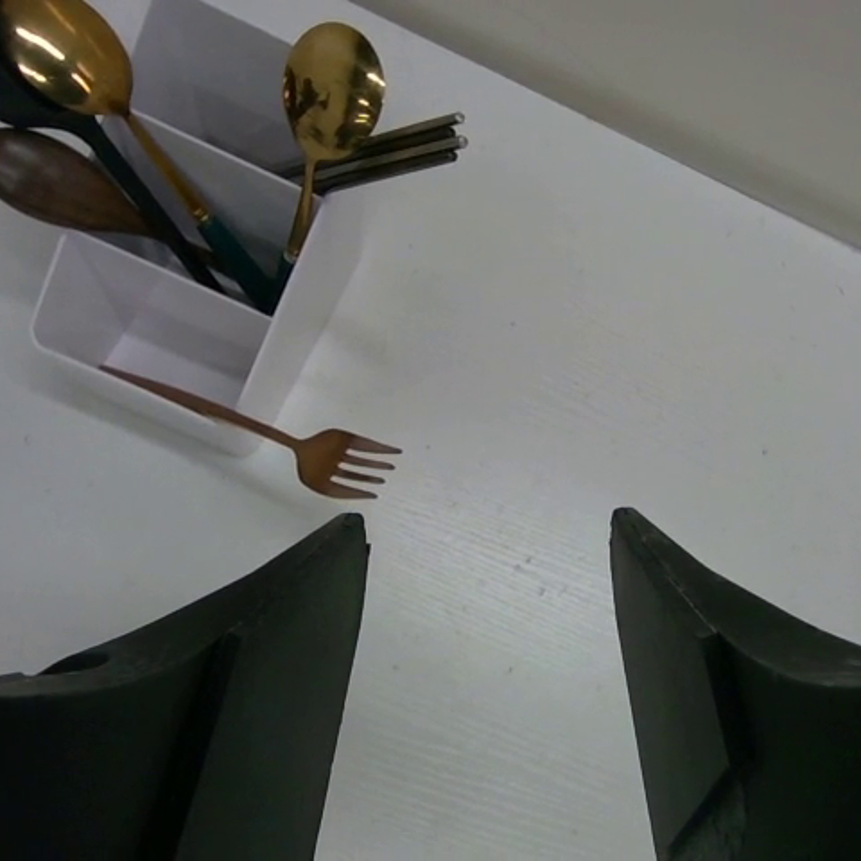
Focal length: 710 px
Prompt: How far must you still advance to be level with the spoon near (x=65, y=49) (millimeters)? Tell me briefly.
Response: Still 196 millimeters.

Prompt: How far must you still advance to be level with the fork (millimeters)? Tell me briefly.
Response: Still 89 millimeters.

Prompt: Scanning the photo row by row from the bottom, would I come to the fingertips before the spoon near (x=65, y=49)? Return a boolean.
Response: True.

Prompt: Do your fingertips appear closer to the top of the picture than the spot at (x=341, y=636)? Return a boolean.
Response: True.

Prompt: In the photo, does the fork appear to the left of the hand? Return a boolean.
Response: true

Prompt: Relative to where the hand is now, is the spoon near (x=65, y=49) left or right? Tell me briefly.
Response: Left, as far as I can tell.

